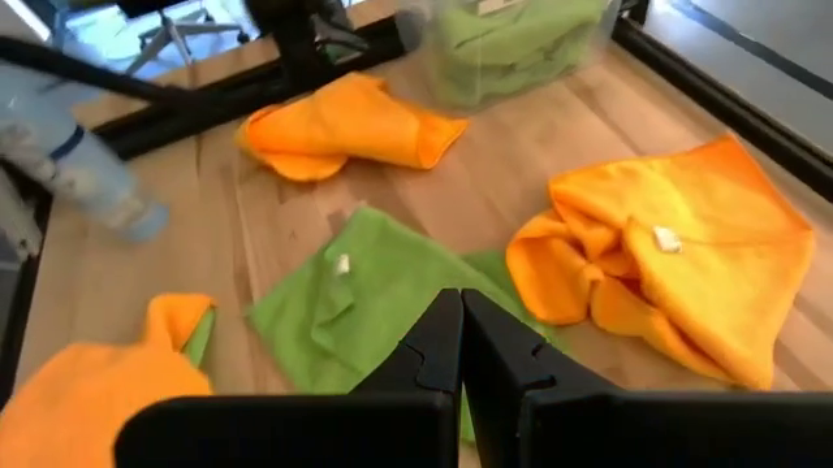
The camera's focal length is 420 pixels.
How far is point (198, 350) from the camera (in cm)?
34.8
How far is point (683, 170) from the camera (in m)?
0.397
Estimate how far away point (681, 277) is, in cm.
30.1
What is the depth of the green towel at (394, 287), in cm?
36.5
